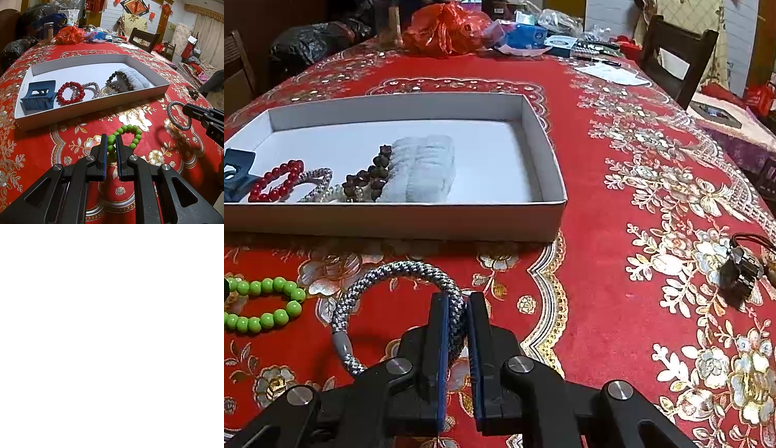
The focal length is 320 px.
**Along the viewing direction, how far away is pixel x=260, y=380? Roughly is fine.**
Approximately 12cm.

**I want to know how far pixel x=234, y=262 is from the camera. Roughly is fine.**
Looks like 17cm.

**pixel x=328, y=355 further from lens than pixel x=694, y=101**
No

